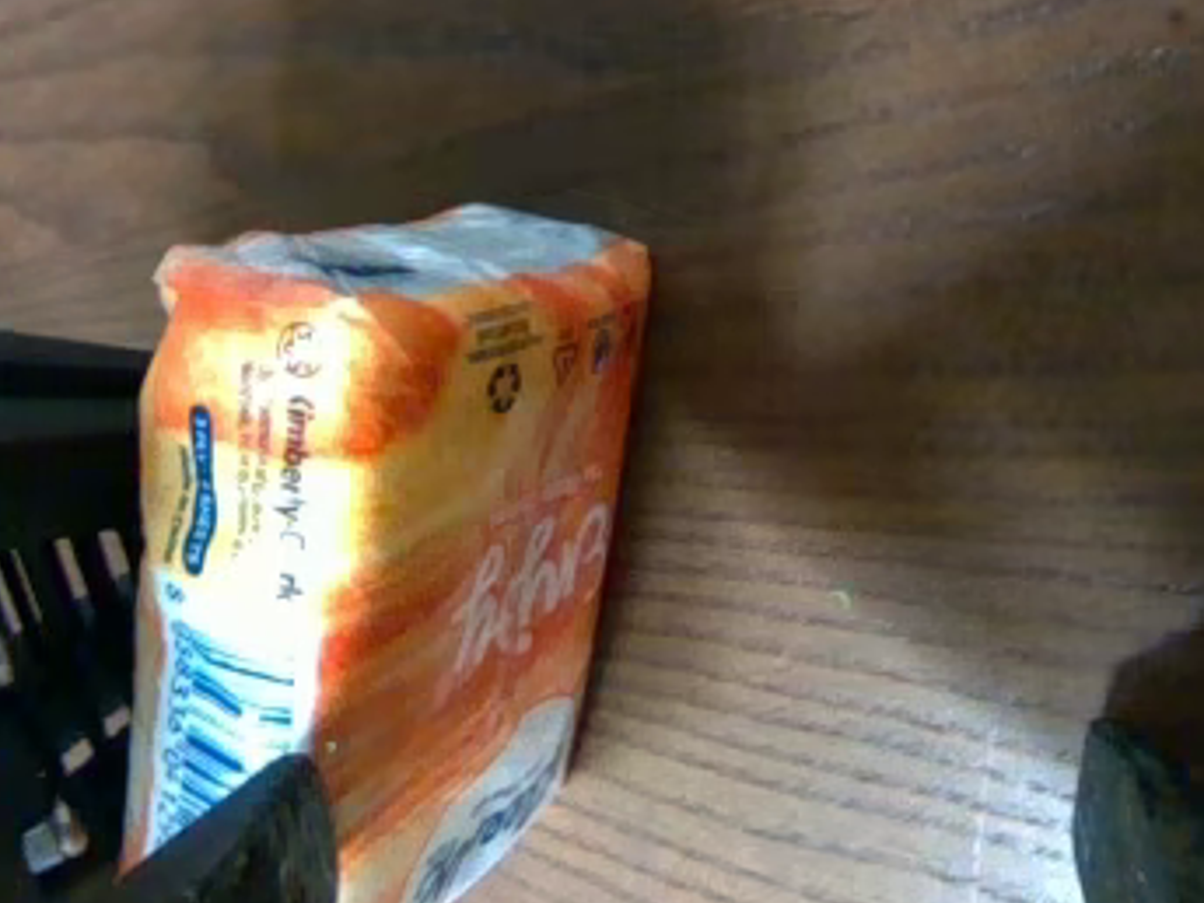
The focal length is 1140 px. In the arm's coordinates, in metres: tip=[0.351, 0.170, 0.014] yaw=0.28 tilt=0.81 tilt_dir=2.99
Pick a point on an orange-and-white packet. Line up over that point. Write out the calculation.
Orange-and-white packet: pixel (386, 393)
Going straight down, the gripper lands at: (858, 749)
Error right in the picture ≈ -0.013 m
Error up in the picture ≈ 0.037 m
Picture right, in the arm's axes = (cos(yaw), sin(yaw)) = (cos(0.28), sin(0.28)) = (0.961, 0.276)
Picture up, in the arm's axes = (-sin(yaw), cos(yaw)) = (-0.276, 0.961)
Move = error right * picture right + error up * picture up = -0.013 * (0.961, 0.276) + 0.037 * (-0.276, 0.961) = (-0.023, 0.032) m
Goal = tip + move = (0.351, 0.170) + (-0.023, 0.032) = (0.328, 0.202) m
Length of the move = sqrt((-0.023)^2 + 0.032^2) = 0.039 m
Lined up before the move (within 0.02 m)? 0.039 >= 0.02, so no
